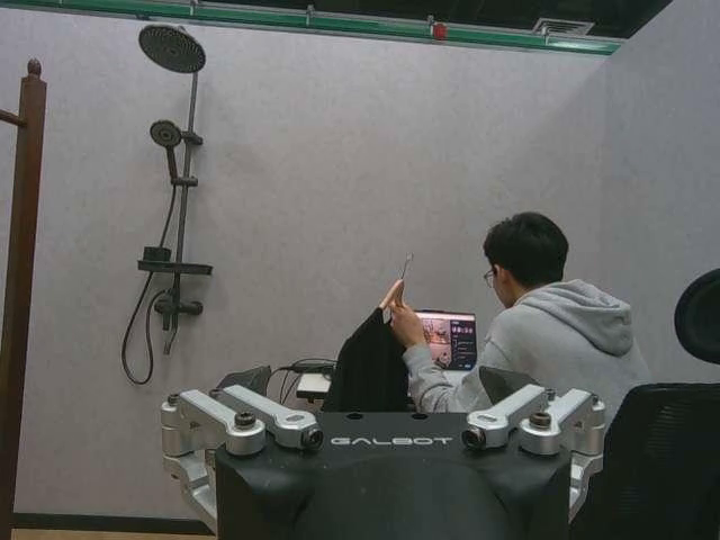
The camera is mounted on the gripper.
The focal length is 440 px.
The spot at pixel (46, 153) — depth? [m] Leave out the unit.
1.88
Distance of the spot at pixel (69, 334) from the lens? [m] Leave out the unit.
1.87
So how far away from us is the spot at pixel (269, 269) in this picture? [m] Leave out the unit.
1.92
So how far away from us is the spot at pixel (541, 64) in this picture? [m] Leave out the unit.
2.01
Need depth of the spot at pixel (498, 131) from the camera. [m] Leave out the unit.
1.98
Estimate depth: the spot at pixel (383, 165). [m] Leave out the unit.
1.96
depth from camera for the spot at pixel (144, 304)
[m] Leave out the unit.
1.89
